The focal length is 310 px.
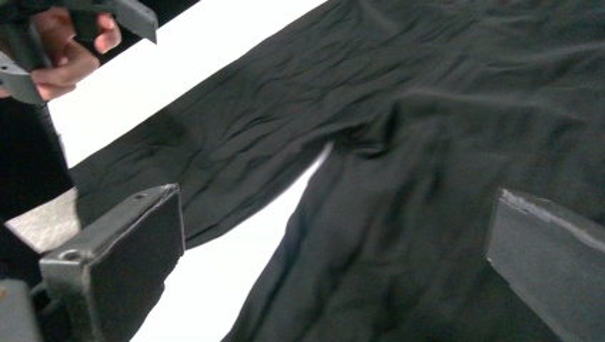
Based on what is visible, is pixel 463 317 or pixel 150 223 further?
pixel 463 317

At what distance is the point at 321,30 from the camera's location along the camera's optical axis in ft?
1.013

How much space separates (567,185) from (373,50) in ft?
0.562

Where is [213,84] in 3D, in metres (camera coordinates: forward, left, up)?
(0.322, 0.091, 0.091)

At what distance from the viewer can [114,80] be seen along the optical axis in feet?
1.330

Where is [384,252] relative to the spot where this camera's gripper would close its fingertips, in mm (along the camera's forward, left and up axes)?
(57, -36, -36)

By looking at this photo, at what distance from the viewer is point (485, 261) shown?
5.98 inches

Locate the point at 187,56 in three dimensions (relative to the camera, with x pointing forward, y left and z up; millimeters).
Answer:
(376, 138, 141)

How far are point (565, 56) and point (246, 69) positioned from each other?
258 mm

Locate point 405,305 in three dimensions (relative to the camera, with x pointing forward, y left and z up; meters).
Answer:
(0.152, -0.052, -0.066)

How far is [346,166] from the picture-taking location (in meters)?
0.207

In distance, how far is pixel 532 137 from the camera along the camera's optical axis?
0.587 feet

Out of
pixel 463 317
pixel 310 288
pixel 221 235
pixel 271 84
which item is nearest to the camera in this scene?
pixel 463 317

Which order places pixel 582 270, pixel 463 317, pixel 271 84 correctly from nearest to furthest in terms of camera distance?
pixel 582 270, pixel 463 317, pixel 271 84

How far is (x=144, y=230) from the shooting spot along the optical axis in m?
0.071

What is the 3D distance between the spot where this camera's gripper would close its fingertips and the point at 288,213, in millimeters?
96

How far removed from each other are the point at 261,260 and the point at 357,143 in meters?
0.100

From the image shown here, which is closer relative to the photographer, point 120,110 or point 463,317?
point 463,317

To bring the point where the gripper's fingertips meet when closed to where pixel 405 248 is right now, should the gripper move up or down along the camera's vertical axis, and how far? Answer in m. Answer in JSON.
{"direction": "down", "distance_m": 0.033}

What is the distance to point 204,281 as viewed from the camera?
7.79 inches

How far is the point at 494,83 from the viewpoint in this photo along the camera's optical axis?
20.7 cm

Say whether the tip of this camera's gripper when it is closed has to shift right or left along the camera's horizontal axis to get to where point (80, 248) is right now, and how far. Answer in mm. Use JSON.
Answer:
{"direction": "left", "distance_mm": 50}

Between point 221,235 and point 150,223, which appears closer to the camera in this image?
point 150,223

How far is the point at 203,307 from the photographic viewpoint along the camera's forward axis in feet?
0.619

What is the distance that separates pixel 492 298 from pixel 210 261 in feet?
0.531

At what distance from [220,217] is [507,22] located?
256mm

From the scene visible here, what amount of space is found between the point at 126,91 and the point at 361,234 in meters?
0.347
